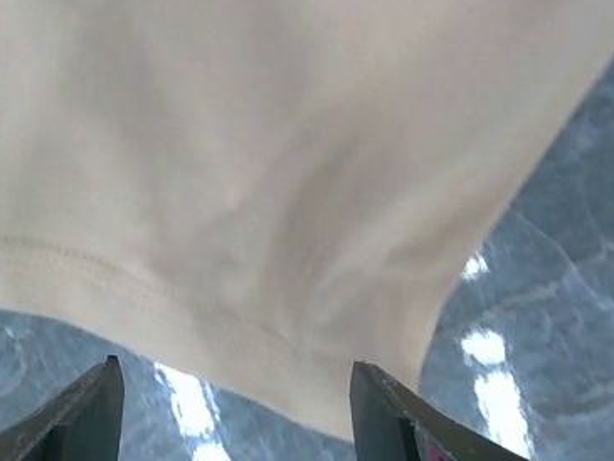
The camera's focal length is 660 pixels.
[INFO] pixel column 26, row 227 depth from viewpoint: 19.1 cm
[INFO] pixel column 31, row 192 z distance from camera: 18.9 cm
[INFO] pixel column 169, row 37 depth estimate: 18.1 cm
